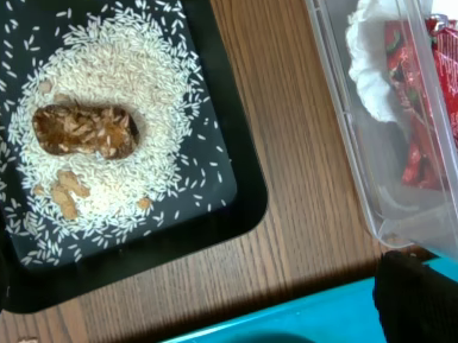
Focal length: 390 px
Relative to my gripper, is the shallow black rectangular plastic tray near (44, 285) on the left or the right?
Left.

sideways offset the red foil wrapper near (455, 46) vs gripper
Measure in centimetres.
Right by 17.9 centimetres.

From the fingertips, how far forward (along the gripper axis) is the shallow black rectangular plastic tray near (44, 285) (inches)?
About 4.8 inches.

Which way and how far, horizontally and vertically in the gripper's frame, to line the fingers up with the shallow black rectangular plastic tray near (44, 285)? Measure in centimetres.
Left by 10.2 centimetres / down by 14.2 centimetres.

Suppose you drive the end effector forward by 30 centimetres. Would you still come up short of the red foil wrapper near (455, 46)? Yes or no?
No.

